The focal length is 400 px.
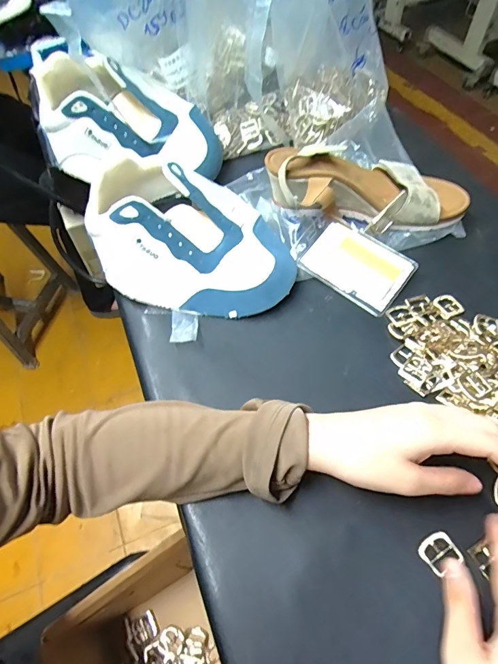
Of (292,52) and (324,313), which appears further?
(292,52)

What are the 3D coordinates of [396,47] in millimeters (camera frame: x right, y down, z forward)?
(754, -1458, 2071)

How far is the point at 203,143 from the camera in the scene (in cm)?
53.2

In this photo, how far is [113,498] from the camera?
0.32 m

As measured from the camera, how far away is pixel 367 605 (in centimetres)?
28.7

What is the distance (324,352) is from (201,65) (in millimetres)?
431

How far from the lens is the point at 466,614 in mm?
259

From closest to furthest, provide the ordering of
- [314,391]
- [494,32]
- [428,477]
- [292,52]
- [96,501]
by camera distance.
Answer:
[428,477] < [96,501] < [314,391] < [292,52] < [494,32]

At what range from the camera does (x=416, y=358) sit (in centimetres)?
38.9

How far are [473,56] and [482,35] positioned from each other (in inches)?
3.02

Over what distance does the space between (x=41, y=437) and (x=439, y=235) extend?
1.506ft

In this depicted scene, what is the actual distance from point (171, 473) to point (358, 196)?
0.37m

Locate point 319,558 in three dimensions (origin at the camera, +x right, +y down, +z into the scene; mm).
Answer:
(53, 172, 306)

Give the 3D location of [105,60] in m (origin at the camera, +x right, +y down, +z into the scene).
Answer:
(-0.174, -0.328, 0.489)

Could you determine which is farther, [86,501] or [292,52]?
[292,52]

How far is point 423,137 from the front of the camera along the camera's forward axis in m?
0.58

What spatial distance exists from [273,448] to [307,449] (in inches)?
1.00

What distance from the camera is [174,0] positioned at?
0.48 m

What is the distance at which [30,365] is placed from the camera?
3.952 ft

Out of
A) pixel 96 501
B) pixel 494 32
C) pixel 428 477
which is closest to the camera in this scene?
pixel 428 477

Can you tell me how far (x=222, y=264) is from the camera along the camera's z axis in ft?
1.42

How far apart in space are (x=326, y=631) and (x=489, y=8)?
91.89 inches

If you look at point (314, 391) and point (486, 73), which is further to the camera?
point (486, 73)
